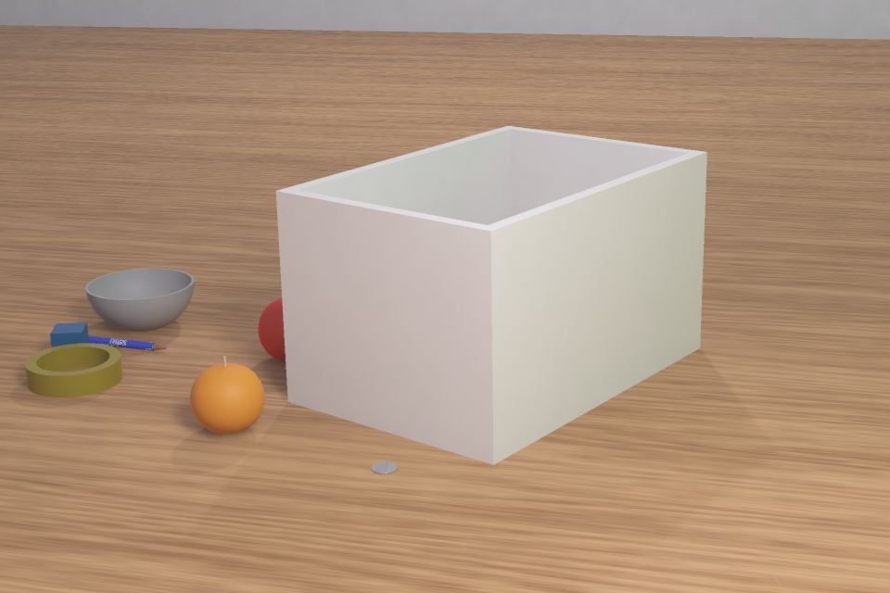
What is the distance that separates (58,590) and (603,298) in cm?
58.9

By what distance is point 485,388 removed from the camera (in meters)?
1.30

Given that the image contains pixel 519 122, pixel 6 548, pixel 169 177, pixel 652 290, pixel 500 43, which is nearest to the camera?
pixel 6 548

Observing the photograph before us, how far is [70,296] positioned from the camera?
182.9cm

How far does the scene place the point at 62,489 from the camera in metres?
1.29

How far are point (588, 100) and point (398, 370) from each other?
1.78 metres

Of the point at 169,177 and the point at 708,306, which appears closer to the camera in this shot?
the point at 708,306

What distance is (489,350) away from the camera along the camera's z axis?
1289mm

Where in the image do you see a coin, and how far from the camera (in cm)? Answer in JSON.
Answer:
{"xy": [384, 468], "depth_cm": 131.4}

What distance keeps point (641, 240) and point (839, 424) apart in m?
0.26

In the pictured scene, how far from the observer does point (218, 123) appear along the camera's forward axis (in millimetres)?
2885

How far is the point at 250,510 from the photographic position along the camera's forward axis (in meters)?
1.24

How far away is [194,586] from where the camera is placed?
44.05 inches

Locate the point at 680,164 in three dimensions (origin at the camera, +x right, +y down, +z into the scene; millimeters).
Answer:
(242, -136, 1495)

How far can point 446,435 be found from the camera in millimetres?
1349

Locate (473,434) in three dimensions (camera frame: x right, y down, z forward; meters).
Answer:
(0.026, 0.126, 1.327)

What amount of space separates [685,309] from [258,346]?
47.6cm

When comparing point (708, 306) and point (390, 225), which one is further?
point (708, 306)
